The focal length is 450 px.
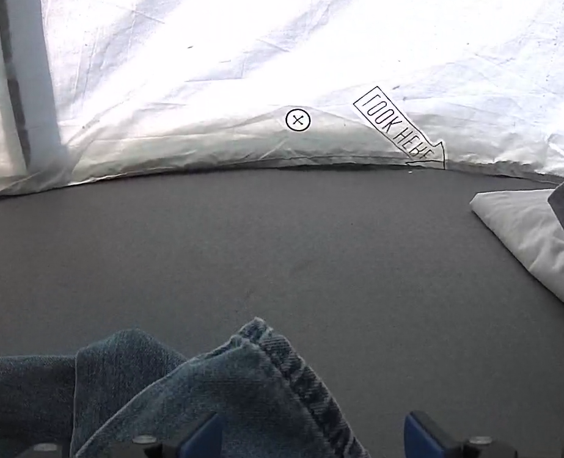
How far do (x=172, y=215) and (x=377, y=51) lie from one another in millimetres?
294

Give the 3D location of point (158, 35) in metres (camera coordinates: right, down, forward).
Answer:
(-0.134, -0.213, 0.451)

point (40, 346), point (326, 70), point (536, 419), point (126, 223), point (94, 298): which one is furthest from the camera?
point (326, 70)

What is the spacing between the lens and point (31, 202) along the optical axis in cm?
49.1

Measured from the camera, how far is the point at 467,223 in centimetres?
44.2

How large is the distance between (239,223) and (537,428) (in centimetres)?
31.3

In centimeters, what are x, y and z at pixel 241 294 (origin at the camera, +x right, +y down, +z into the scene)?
(-3.2, 5.0, 34.8)

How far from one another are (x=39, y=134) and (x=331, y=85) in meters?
0.355

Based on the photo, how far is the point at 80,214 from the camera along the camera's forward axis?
1.506ft

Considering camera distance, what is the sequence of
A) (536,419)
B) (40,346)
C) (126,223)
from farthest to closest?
(126,223) → (40,346) → (536,419)

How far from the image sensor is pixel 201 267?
14.82 inches

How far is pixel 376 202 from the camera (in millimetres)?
471

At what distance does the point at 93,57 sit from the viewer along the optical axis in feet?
1.495

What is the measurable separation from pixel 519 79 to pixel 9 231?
0.629m

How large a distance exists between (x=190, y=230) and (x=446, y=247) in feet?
0.790

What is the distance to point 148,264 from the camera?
0.383m

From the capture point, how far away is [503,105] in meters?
0.523

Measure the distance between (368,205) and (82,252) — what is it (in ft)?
0.942

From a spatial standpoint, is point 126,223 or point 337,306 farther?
point 126,223

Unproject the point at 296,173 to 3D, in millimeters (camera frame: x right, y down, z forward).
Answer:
(16, -64, 525)

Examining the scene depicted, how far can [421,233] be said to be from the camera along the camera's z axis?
42.4cm

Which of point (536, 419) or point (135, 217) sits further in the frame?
point (135, 217)

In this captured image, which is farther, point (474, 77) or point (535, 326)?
point (474, 77)
